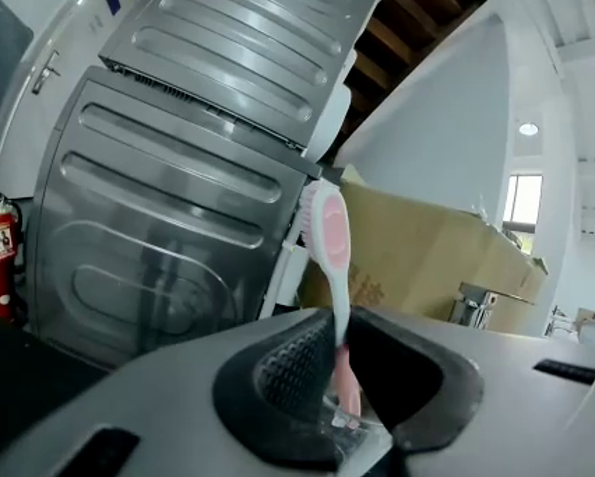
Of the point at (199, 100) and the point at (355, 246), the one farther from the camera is the point at (355, 246).
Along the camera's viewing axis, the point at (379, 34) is 96.0 cm out.
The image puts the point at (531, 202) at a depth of 276.8 cm.
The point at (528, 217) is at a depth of 284.3 cm.
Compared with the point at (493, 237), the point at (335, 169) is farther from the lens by 91.8 cm.
